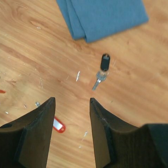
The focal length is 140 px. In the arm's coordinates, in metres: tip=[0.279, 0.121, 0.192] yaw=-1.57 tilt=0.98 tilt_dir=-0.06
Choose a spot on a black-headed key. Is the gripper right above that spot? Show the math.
Black-headed key: at (104, 63)
Spot straight below the gripper: (67, 99)
Offset right in the picture ≈ 0.093 m
Offset up in the picture ≈ 0.091 m
Picture right, in the arm's axes = (cos(yaw), sin(yaw)) = (cos(-1.57), sin(-1.57)) = (0.001, -1.000)
Picture up, in the arm's axes = (-sin(yaw), cos(yaw)) = (1.000, 0.001)
Move = offset right × picture right + offset up × picture up = 0.093 × (0.001, -1.000) + 0.091 × (1.000, 0.001) = (0.091, -0.093) m
Goal = tip + move = (0.279, 0.121) + (0.091, -0.093) = (0.370, 0.028) m
Length of the move = √(0.091² + (-0.093)²) = 0.130 m
Lined up (within 0.02 m)? 0.130 ≥ 0.02, so no
